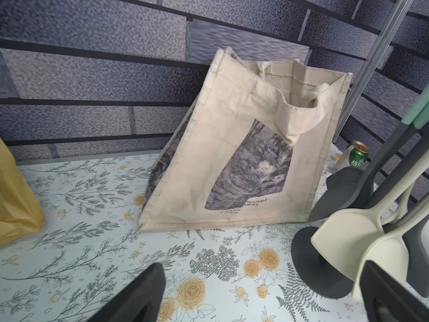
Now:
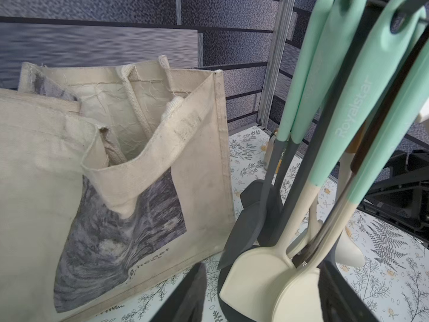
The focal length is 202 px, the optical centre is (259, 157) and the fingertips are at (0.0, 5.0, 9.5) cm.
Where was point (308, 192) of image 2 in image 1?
[426, 159]
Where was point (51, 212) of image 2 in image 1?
[223, 139]
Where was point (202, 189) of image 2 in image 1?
[302, 162]
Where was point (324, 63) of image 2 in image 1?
out of view
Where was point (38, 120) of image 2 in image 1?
[241, 79]
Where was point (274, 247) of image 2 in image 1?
[369, 210]
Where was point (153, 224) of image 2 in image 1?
[271, 172]
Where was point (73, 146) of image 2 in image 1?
[256, 99]
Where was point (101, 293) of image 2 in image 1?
[228, 207]
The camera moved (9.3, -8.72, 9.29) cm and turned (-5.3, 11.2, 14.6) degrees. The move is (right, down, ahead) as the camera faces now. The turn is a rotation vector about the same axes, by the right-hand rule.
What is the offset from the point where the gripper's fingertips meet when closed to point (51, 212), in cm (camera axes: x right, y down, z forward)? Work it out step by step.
In image 1: (223, 139)
Lens distortion: small
With the camera's turn undone = (223, 139) rotated by (5.3, -11.2, -14.6) degrees = (174, 134)
Parallax in x = 174 - 51 = 123 px
Pixels from centre = 174 - 259 = -85 px
Depth = (focal length × move right - pixels from centre × move ahead) / parallax = (202 × 9.3 - (-85) × 9.29) / 123 = (1878.6 - (-789.65)) / 123 = 2668.25 / 123 = 21.7 cm
Right of the camera ≈ -22.5 cm
Down from the camera ≈ 5.6 cm
Offset = (right, down, depth) - fingertips = (-22.5, 5.6, 21.7) - (0.0, 5.0, 9.5) = (-22.5, 0.6, 12.2) cm
Would the fingertips close on that exact spot? no
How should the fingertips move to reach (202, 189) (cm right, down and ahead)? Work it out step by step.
In image 1: (302, 162)
Lens distortion: small
With the camera's turn undone = (302, 162) rotated by (5.3, -11.2, -14.6) degrees = (260, 138)
Parallax in x = 260 - 202 = 58 px
Pixels from centre = 260 - 259 = 1 px
Depth = (focal length × move right - pixels from centre × move ahead) / parallax = (202 × 9.3 - 1 × 9.29) / 58 = (1878.6 - 9.29) / 58 = 1869.31 / 58 = 32.2 cm
Right of the camera ≈ -9.1 cm
Down from the camera ≈ 4.9 cm
Offset = (right, down, depth) - fingertips = (-9.1, 4.9, 32.2) - (0.0, 5.0, 9.5) = (-9.1, -0.1, 22.7) cm
Would the fingertips close on that exact spot? no
